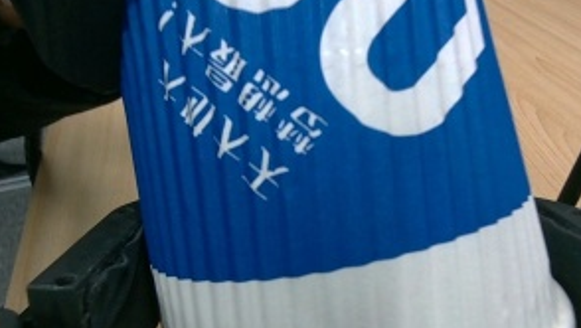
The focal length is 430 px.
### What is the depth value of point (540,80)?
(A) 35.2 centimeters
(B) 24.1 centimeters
A

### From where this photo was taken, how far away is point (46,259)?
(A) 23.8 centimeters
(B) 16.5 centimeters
A

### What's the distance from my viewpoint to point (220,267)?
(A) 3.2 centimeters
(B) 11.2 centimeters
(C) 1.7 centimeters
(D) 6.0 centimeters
D

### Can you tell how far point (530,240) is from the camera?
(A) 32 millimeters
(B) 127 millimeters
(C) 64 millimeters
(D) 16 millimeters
C

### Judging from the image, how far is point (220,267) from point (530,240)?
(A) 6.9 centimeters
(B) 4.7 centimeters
B

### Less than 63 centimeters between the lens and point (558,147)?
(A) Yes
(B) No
A

